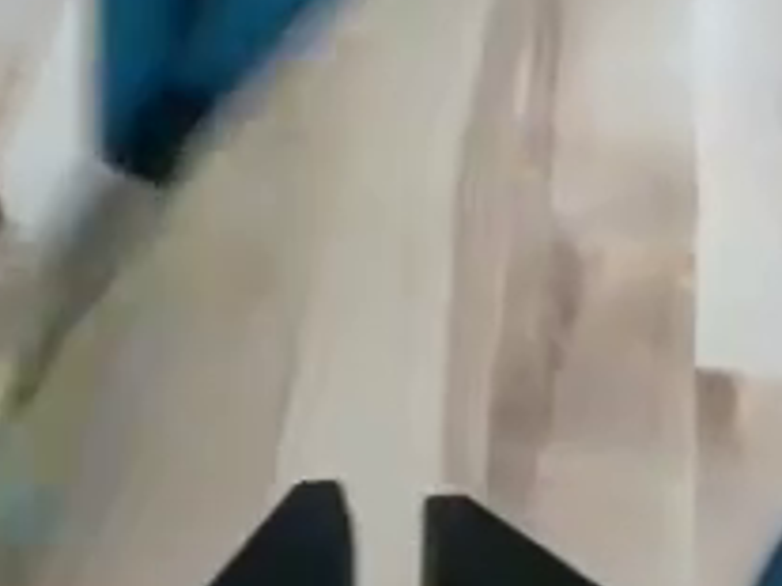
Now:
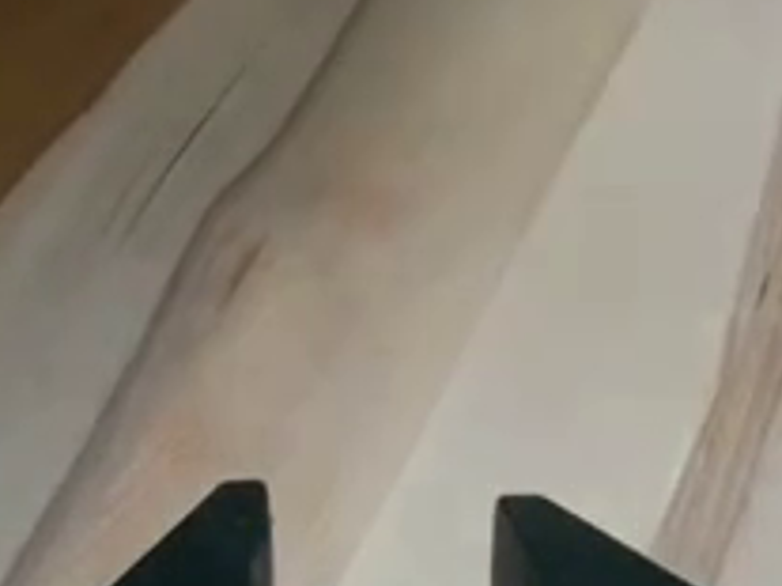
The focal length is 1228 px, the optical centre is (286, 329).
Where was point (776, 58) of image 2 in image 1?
[425, 376]
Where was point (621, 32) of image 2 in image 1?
[282, 391]
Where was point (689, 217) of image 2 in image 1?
[385, 560]
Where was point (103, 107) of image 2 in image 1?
out of view
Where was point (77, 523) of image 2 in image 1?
out of view
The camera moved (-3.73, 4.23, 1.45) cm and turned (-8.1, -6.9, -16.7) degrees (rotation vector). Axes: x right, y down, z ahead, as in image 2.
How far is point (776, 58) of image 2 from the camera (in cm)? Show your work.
Match in image 1: (425, 376)
Lens distortion: small
Corrected for the turn = (425, 376) rotated by (8.1, 6.9, 16.7) degrees = (582, 264)
Parallax in y = 264 − 58 = 206 px
Pixels from centre = 264 − 329 = -65 px
Depth = (focal length × move down − pixels from centre × move ahead) ÷ parallax = (1228 × 4.23 − (-65) × 1.45) ÷ 206 = (5194.44 − (-94.25)) ÷ 206 = 5288.69 ÷ 206 = 25.7 cm
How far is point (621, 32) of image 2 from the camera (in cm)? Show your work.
Match in image 1: (282, 391)
Lens distortion: small
Corrected for the turn = (282, 391) rotated by (8.1, 6.9, 16.7) degrees = (436, 237)
Parallax in y = 237 − 32 = 205 px
Pixels from centre = 237 − 329 = -92 px
Depth = (focal length × move down − pixels from centre × move ahead) ÷ parallax = (1228 × 4.23 − (-92) × 1.45) ÷ 205 = (5194.44 − (-133.4)) ÷ 205 = 5327.84 ÷ 205 = 26.0 cm
